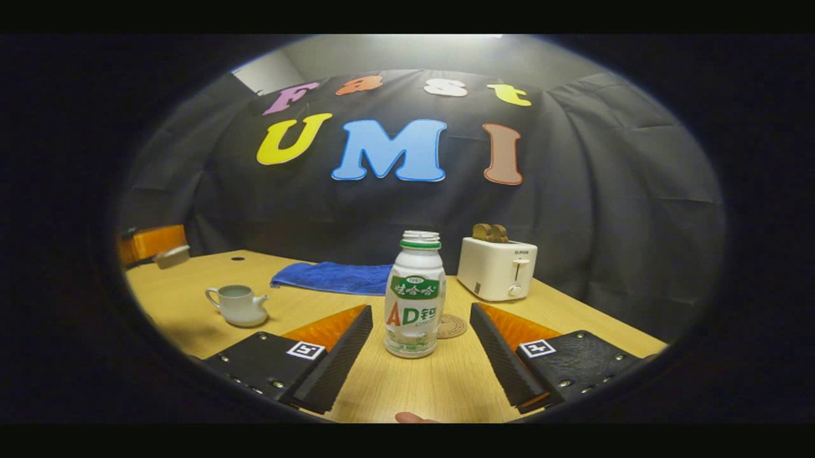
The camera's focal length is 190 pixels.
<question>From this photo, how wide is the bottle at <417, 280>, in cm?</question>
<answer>That'd be about 5.8 centimetres.</answer>
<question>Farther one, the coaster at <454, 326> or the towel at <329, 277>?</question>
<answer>The towel is farther.</answer>
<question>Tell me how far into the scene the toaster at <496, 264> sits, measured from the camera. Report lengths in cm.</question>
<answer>Depth: 36.4 centimetres.</answer>
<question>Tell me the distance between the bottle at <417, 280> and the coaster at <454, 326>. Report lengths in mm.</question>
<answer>That's roughly 171 millimetres.</answer>
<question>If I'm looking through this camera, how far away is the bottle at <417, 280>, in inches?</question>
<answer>Roughly 6.8 inches from the viewpoint.</answer>
